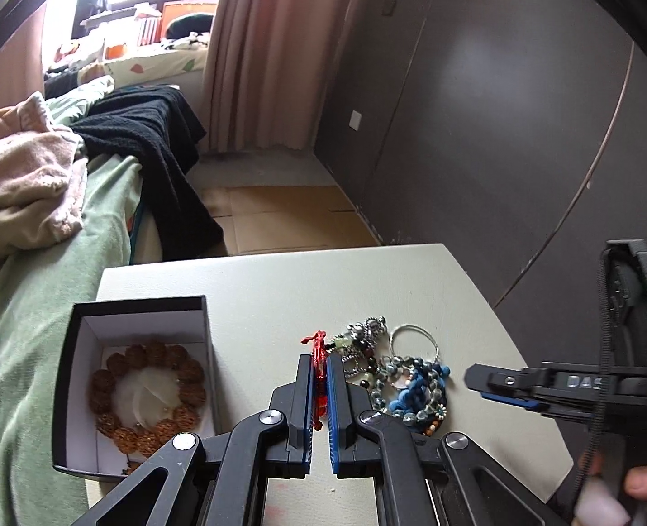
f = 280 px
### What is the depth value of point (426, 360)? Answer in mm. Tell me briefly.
The z-distance from the camera to point (426, 360) is 235 mm.

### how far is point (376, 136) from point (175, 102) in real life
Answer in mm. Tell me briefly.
The estimated distance from point (376, 136) to point (175, 102) is 792 mm.

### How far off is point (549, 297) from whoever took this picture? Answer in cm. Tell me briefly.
Point (549, 297) appears at a camera distance of 47.3 cm.

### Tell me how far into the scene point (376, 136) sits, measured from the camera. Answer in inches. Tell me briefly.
Measured from the camera, point (376, 136) is 41.5 in away.

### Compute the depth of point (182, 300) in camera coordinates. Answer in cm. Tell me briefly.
Seen from the camera, point (182, 300) lies at a depth of 16.2 cm.

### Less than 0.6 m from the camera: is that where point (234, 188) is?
Nope.

